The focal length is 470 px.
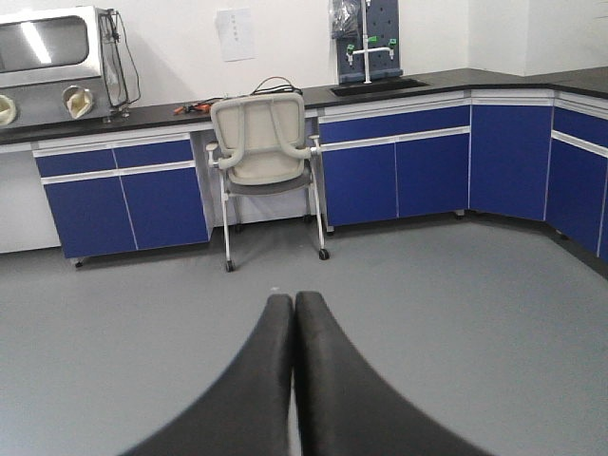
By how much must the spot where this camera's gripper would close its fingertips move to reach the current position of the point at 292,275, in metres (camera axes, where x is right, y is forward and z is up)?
(-0.008, 2.100, -0.303)

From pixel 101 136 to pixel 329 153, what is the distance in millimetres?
1136

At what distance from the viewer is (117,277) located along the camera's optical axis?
7.955ft

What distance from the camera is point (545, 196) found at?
2.265 m

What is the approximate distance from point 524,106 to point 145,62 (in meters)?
2.132

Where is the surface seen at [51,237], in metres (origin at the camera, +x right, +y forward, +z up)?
(-1.454, 2.809, -0.184)

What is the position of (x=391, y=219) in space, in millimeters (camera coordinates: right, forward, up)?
(573, 2716, -79)

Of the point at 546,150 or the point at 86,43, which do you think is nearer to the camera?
the point at 546,150

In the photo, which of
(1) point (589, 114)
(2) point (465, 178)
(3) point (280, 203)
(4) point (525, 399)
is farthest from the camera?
(3) point (280, 203)

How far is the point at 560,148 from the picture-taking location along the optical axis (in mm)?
2109

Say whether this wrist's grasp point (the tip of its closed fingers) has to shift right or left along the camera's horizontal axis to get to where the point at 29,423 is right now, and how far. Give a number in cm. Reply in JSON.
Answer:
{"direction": "left", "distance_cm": 85.2}

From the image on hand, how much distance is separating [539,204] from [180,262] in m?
1.860

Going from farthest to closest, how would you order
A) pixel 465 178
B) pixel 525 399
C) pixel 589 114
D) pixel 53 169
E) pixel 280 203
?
pixel 280 203, pixel 465 178, pixel 53 169, pixel 589 114, pixel 525 399

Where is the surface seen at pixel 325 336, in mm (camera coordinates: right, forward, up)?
(6, 92, -26)

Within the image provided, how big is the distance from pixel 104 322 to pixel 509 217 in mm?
2123

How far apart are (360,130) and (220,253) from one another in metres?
1.003

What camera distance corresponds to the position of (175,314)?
2.014 m

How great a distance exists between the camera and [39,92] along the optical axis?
2345mm

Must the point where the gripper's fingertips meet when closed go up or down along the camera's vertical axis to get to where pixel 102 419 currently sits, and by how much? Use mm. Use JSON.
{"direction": "down", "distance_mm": 647}

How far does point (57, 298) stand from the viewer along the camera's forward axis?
2.281m

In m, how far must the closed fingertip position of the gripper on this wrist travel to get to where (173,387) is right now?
1.629

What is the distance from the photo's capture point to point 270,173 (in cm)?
224.6

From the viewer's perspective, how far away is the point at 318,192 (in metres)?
2.625

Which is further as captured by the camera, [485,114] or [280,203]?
[280,203]

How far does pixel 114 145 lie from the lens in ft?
7.589

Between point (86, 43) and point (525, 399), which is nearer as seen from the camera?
point (525, 399)

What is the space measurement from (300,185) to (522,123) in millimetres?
1093
